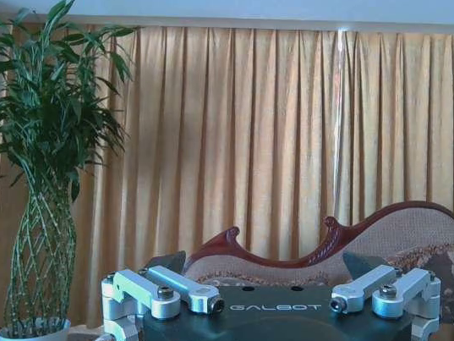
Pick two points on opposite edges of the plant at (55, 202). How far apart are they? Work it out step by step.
Actual span ≈ 171.0 cm
Edges: (55, 5), (55, 331)
Span in pixels = 331 − 5 = 326 px
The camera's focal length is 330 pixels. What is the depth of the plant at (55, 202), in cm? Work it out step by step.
Depth = focal length × actual span ÷ span in pixels = 330 × 171.0 ÷ 326 = 173.1 cm
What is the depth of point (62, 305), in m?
1.820
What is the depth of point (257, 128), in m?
2.506
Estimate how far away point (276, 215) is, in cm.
247.8
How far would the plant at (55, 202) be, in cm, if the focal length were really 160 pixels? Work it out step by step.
Depth = focal length × actual span ÷ span in pixels = 160 × 171.0 ÷ 326 = 83.9 cm
